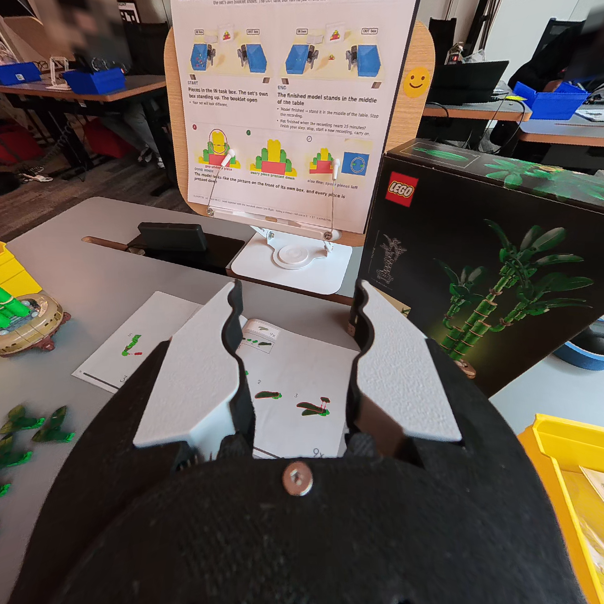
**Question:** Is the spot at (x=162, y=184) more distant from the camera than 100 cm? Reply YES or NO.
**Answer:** YES

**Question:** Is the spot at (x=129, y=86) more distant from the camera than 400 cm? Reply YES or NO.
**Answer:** NO

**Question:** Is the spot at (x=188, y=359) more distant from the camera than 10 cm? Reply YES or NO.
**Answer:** NO

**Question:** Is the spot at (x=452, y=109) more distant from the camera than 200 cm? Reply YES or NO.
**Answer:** NO

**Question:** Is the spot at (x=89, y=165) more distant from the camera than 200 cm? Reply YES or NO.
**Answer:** YES

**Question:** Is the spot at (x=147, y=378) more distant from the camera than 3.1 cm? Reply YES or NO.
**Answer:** YES

